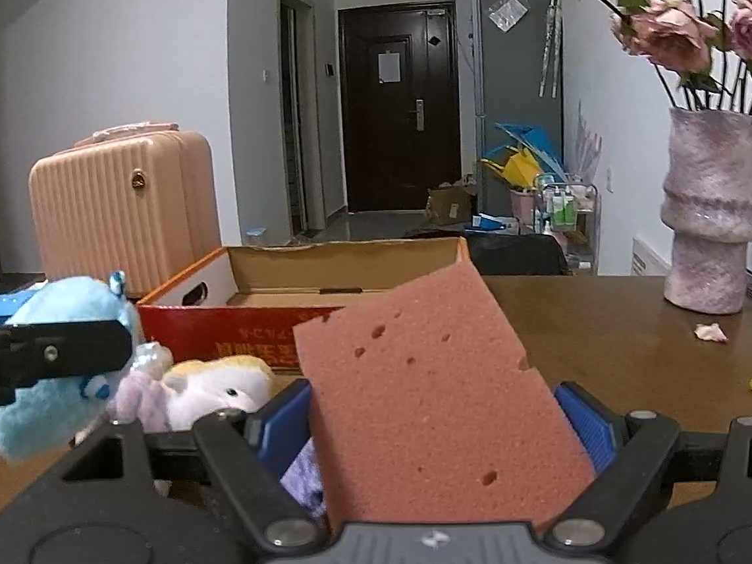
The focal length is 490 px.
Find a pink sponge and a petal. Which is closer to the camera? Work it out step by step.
Pink sponge: at (436, 391), depth ≈ 12.7 cm
Petal: at (708, 332), depth ≈ 45.3 cm
Depths: 12.7 < 45.3
Closer: pink sponge
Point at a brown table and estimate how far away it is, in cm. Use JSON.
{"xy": [633, 344], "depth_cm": 46.2}
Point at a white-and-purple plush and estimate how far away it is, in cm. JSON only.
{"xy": [198, 391], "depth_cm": 26.2}
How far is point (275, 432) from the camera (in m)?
0.104
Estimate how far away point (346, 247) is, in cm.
61.9
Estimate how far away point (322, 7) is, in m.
3.996
